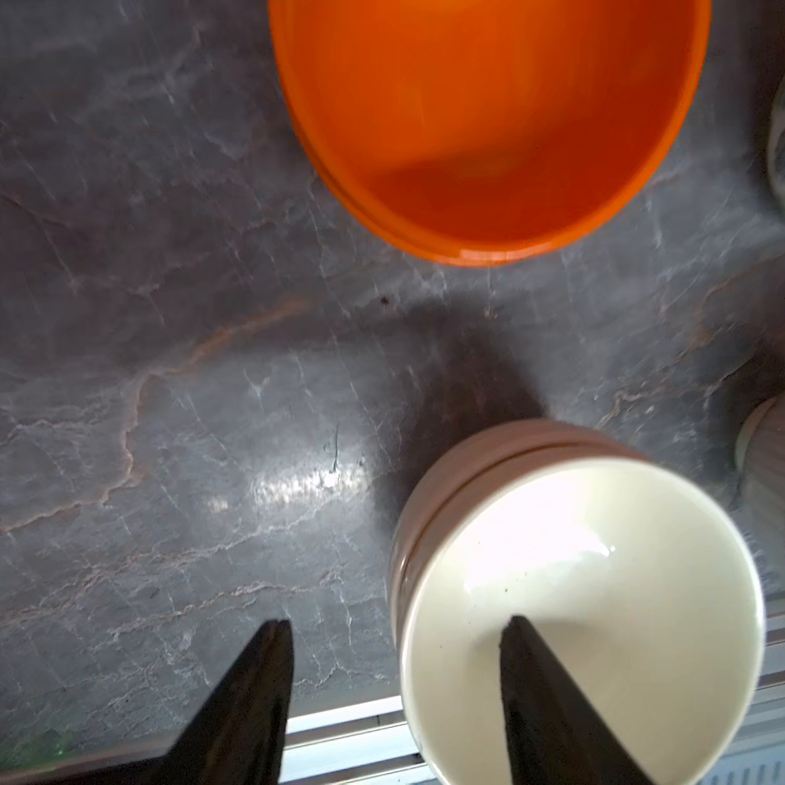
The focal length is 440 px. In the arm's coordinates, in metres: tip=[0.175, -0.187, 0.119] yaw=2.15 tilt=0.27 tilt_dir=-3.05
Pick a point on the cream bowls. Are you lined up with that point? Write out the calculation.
Cream bowls: pixel (586, 558)
Where the gripper would land: (364, 447)
Offset right in the image ≈ 0.086 m
Offset up in the image ≈ -0.033 m
Image right, in the arm's axes = (cos(yaw), sin(yaw)) = (cos(2.15), sin(2.15)) = (-0.547, 0.837)
Image up, in the arm's axes = (-sin(yaw), cos(yaw)) = (-0.837, -0.547)
Move = offset right * image right + offset up * image up = 0.086 * (-0.547, 0.837) + (-0.033) * (-0.837, -0.547) = (-0.019, 0.090) m
New position = tip + move = (0.175, -0.187) + (-0.019, 0.090) = (0.156, -0.097) m
Distance to move = sqrt((-0.019)^2 + 0.090^2) = 0.092 m
Lined up (within 0.02 m)? 0.092 >= 0.02, so no
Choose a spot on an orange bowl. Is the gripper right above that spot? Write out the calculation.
Orange bowl: pixel (485, 122)
Where the gripper would land: (364, 447)
Offset right in the image ≈ 0.046 m
Offset up in the image ≈ 0.123 m
Image right, in the arm's axes = (cos(yaw), sin(yaw)) = (cos(2.15), sin(2.15)) = (-0.547, 0.837)
Image up, in the arm's axes = (-sin(yaw), cos(yaw)) = (-0.837, -0.547)
Move = offset right * image right + offset up * image up = 0.046 * (-0.547, 0.837) + 0.123 * (-0.837, -0.547) = (-0.128, -0.029) m
New position = tip + move = (0.175, -0.187) + (-0.128, -0.029) = (0.047, -0.216) m
Distance to move = sqrt((-0.128)^2 + (-0.029)^2) = 0.131 m
Lined up (within 0.02 m)? 0.131 >= 0.02, so no
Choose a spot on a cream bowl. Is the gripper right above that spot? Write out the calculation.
Cream bowl: pixel (581, 598)
Where the gripper would land: (364, 447)
Offset right in the image ≈ 0.086 m
Offset up in the image ≈ -0.050 m
Image right, in the arm's axes = (cos(yaw), sin(yaw)) = (cos(2.15), sin(2.15)) = (-0.547, 0.837)
Image up, in the arm's axes = (-sin(yaw), cos(yaw)) = (-0.837, -0.547)
Move = offset right * image right + offset up * image up = 0.086 * (-0.547, 0.837) + (-0.050) * (-0.837, -0.547) = (-0.005, 0.099) m
New position = tip + move = (0.175, -0.187) + (-0.005, 0.099) = (0.170, -0.088) m
Distance to move = sqrt((-0.005)^2 + 0.099^2) = 0.099 m
Lined up (within 0.02 m)? 0.099 >= 0.02, so no
